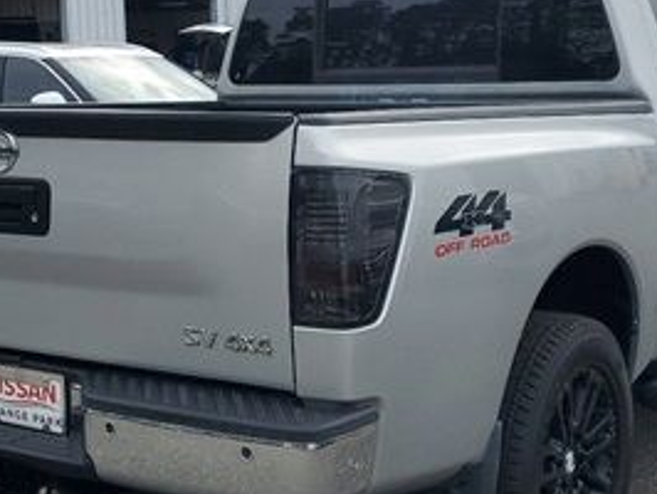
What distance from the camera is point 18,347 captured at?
3169 millimetres

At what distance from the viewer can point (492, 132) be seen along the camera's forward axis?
3.15m

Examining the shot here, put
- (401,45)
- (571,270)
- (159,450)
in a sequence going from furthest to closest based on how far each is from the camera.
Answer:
(401,45) → (571,270) → (159,450)

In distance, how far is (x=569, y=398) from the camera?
3.45 m

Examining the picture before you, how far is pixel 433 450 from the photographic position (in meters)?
2.89

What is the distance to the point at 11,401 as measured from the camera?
3134mm

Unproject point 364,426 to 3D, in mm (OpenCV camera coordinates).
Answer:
(80, 394, 2677)

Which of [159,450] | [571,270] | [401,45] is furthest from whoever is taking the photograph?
[401,45]

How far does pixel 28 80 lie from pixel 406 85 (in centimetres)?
673

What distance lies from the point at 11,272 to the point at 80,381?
1.18 ft

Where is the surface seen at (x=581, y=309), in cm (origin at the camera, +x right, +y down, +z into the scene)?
(79, 20, 376)

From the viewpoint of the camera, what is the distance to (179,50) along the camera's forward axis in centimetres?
2002

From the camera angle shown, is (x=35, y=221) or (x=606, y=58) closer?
(x=35, y=221)

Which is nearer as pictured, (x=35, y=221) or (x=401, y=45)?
(x=35, y=221)

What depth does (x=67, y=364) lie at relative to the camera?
3.10m

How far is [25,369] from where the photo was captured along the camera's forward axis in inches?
122

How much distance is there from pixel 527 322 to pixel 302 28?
193cm

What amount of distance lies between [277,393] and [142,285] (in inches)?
16.8

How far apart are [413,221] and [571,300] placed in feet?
3.81

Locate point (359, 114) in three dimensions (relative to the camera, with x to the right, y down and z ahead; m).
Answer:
(0.07, -0.30, 2.75)

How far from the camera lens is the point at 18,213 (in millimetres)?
3094

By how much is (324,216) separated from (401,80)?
1867 mm
